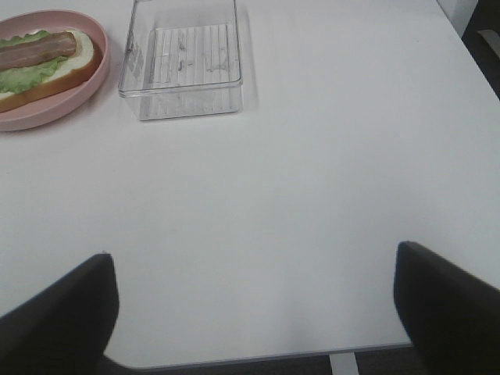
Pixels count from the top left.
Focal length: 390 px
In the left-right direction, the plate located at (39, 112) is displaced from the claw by 8.8 in left.
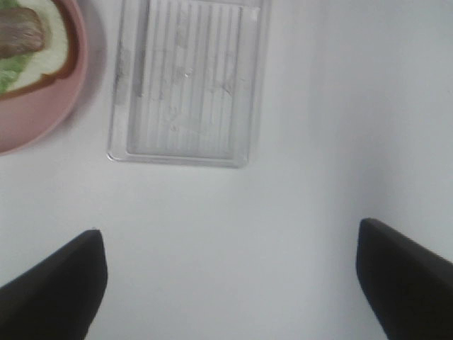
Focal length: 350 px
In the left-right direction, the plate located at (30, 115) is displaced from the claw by 7.6 in left.
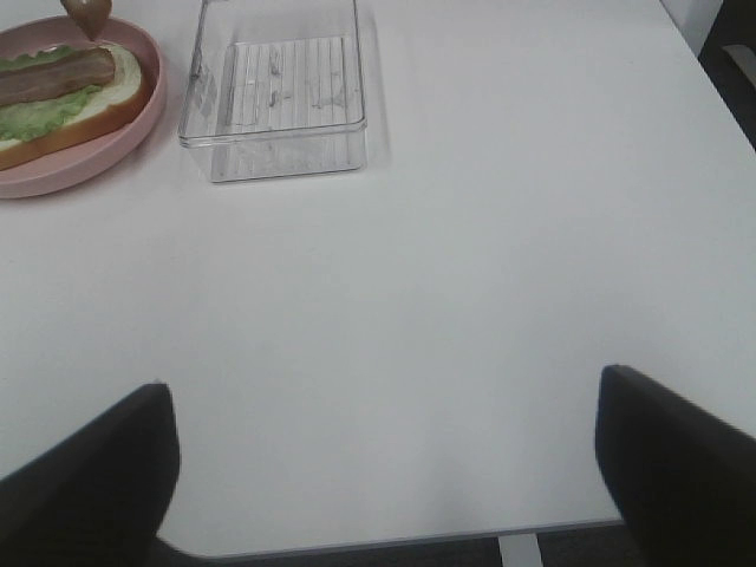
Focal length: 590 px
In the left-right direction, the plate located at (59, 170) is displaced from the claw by 8.8 in left.
